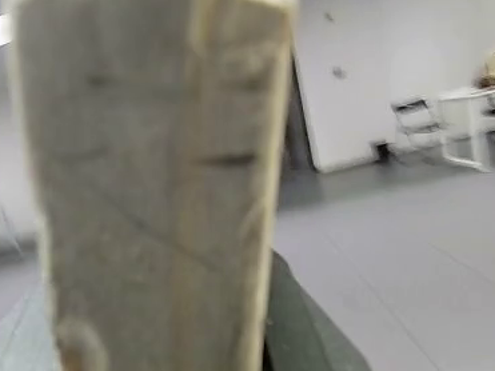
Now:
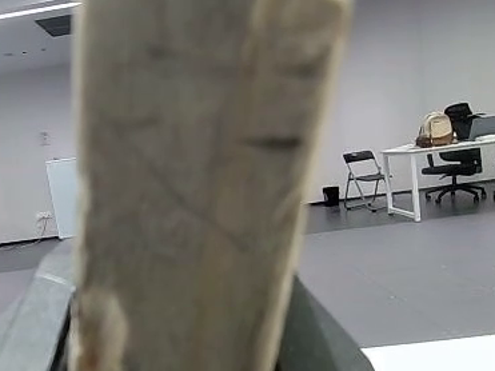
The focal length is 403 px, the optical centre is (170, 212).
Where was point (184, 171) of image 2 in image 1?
moved
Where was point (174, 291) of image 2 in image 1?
moved
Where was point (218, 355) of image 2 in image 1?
moved
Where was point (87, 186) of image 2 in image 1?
moved
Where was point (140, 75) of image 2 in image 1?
moved
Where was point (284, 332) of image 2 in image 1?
on the gripper
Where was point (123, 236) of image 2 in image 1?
moved
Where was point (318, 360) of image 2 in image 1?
on the gripper
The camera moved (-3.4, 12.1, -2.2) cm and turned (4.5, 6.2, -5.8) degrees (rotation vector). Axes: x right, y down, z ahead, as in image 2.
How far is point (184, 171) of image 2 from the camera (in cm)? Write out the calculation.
In image 1: it moved, so can't triangulate
Depth ≈ 5.6 cm
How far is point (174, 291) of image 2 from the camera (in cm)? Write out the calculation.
In image 1: it moved, so can't triangulate
Depth ≈ 5.8 cm
